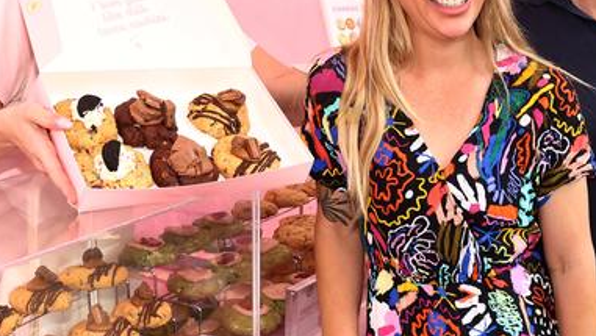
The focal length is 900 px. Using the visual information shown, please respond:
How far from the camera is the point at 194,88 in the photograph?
5.37 feet

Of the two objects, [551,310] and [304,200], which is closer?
[551,310]

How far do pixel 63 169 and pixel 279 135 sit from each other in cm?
43

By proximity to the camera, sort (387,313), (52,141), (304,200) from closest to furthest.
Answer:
(52,141), (387,313), (304,200)

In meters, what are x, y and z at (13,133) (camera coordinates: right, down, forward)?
(-0.45, -0.05, 1.40)

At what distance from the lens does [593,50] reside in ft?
6.66

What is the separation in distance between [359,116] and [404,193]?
0.16 metres

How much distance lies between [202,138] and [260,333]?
0.45 meters

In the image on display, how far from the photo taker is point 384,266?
1.61 metres

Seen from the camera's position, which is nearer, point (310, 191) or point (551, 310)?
point (551, 310)

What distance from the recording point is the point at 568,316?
1629 millimetres

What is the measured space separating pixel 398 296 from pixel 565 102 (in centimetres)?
45

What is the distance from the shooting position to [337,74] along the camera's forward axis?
1663 millimetres

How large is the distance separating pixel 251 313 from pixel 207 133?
38 centimetres

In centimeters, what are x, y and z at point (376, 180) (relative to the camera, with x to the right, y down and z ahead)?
(14, 2, 159)

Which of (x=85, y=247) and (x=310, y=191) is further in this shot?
(x=310, y=191)

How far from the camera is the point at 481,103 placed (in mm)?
1586

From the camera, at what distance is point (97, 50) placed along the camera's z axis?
1.50 metres

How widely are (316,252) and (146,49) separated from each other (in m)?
0.51

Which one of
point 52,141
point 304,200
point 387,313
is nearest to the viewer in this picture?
point 52,141

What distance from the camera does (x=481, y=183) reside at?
5.05 ft

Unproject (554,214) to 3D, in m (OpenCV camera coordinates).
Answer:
(0.44, 0.08, 1.59)

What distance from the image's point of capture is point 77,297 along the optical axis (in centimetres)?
150
